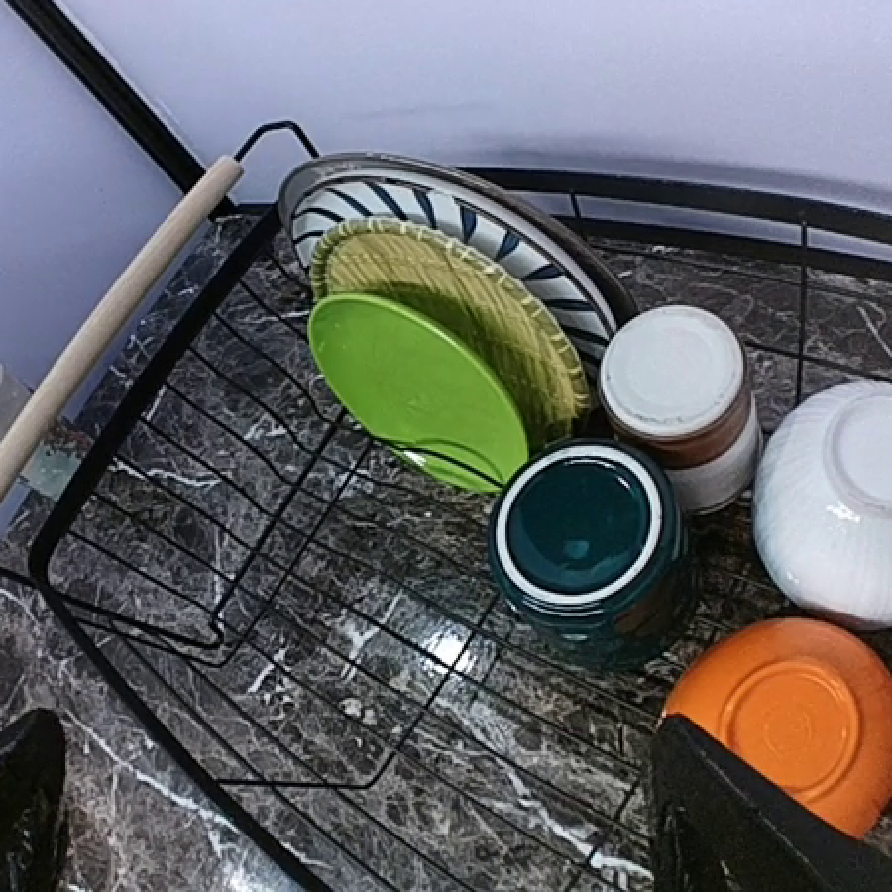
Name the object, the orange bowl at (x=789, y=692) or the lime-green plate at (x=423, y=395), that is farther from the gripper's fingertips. the lime-green plate
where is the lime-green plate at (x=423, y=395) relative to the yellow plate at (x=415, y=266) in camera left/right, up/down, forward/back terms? right 0.4 inches, down 2.5 inches, forward 2.3 inches
